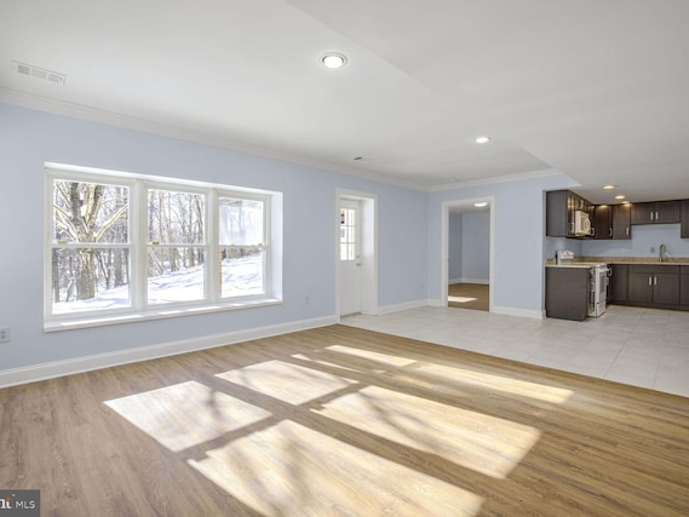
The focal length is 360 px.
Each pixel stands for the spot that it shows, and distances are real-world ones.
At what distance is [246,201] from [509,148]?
352cm

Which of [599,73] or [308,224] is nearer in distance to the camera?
[599,73]

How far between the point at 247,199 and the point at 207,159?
0.81 meters

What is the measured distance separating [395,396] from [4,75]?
3.94 m

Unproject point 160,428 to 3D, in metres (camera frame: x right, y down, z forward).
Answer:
(-1.22, 1.12, 2.39)

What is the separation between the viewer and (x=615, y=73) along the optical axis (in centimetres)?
218

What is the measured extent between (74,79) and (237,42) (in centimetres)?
153

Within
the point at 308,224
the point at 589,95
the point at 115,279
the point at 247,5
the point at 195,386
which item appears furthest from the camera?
the point at 308,224

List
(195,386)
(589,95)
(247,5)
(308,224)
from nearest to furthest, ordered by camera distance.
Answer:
(247,5) → (589,95) → (195,386) → (308,224)

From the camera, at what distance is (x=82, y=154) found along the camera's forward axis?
11.3ft

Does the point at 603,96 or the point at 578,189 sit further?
the point at 578,189

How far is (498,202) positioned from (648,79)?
4.44 meters

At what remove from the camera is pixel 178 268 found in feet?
14.3

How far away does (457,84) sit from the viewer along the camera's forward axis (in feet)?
7.49

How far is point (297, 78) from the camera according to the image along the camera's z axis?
2757 mm

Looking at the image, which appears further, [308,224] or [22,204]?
[308,224]

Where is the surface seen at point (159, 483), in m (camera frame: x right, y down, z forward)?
(-0.93, 1.13, 1.82)

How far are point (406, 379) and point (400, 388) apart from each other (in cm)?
21

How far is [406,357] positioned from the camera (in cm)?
397

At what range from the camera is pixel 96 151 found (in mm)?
3504

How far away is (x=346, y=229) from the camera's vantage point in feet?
21.1

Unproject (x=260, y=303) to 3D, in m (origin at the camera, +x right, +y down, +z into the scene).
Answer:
(-1.12, 0.60, 4.84)

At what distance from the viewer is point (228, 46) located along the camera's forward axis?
2.35 metres
